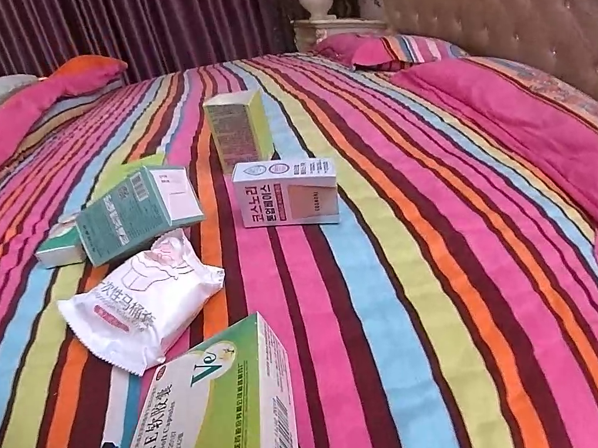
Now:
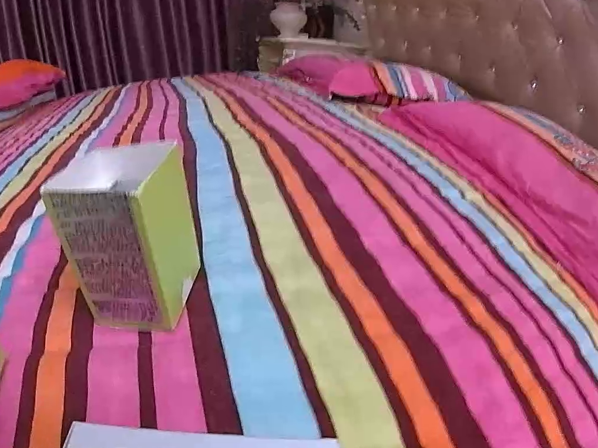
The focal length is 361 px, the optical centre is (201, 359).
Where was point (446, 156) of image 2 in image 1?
[437, 99]
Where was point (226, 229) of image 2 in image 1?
[287, 139]
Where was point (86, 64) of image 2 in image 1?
[137, 56]
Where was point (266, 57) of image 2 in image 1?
[301, 38]
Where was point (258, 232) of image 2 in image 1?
[304, 140]
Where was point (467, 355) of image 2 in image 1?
[420, 176]
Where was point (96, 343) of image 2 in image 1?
[227, 179]
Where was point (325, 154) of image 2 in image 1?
[345, 104]
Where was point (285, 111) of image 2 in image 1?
[319, 80]
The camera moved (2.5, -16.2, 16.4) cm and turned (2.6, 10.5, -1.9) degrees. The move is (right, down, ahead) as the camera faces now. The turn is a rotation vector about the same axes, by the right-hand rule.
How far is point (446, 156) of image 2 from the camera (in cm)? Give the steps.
Same point in image 1: (437, 99)
Lens distortion: too large to triangulate
Estimated depth ≈ 35.3 cm
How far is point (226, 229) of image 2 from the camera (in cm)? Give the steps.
Same point in image 1: (287, 139)
Lens distortion: too large to triangulate
Estimated depth ≈ 24.1 cm
